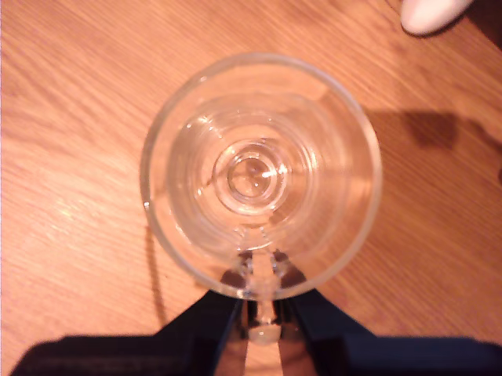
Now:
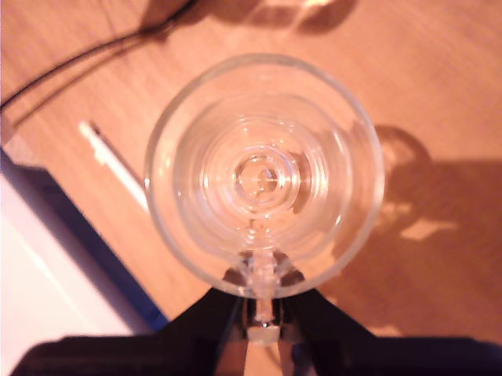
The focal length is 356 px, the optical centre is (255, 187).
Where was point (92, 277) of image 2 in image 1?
out of view
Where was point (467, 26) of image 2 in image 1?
[0, 126]
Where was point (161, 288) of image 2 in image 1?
out of view
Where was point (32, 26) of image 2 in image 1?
out of view
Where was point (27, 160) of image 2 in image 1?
out of view
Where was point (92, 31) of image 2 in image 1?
out of view
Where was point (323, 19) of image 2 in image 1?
out of view
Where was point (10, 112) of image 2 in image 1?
out of view
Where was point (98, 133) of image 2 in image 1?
out of view
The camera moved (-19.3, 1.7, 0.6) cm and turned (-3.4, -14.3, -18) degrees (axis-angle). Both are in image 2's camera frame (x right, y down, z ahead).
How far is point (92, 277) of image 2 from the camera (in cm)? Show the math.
Match in image 1: out of view, so can't triangulate
Estimated depth: about 26.8 cm
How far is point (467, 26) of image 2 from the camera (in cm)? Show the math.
Match in image 1: (0, 126)
Lens distortion: small
Corrected for the turn = (0, 126) rotated by (3.4, 14.3, 18) degrees = (142, 58)
Parallax in x = 142 - 467 = -325 px
Pixels from centre = 142 - 255 = -113 px
Depth = (focal length * move right - pixels from centre * move ahead) / parallax = (356 * (-19.3) - (-113) * 0.6) / (-325) = (-6870.8 - (-67.8)) / (-325) = -6803 / (-325) = 20.9 cm
